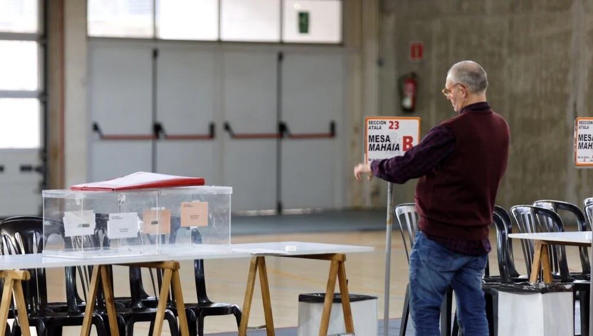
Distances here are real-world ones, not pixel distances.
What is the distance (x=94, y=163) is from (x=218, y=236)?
50.2ft

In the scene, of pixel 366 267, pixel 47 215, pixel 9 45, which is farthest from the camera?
pixel 9 45

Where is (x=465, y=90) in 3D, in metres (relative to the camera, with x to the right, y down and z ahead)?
(0.78, -0.36, 7.79)

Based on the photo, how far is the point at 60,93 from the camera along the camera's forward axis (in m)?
23.1

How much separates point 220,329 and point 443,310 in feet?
7.17

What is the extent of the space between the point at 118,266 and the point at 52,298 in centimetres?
353

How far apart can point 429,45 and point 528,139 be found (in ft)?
8.67

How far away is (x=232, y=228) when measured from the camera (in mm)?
21503

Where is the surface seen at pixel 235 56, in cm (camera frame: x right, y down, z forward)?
(-89, -163, 2466)

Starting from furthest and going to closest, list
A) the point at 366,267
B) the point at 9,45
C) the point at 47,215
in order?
the point at 9,45, the point at 366,267, the point at 47,215

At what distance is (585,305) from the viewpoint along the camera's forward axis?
1016 centimetres

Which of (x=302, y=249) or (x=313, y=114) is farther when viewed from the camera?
(x=313, y=114)

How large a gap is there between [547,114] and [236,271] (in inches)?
323

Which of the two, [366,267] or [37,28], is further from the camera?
[37,28]

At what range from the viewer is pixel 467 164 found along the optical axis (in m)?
7.69

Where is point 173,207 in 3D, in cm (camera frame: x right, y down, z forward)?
(-60, 19, 820)

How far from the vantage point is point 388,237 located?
9.12 metres

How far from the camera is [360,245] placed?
19.4 metres

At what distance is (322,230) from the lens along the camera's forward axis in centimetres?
2145

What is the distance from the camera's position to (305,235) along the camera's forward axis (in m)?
20.8

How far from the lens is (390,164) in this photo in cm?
787

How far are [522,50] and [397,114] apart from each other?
10.2 feet

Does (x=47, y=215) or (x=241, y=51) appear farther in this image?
(x=241, y=51)
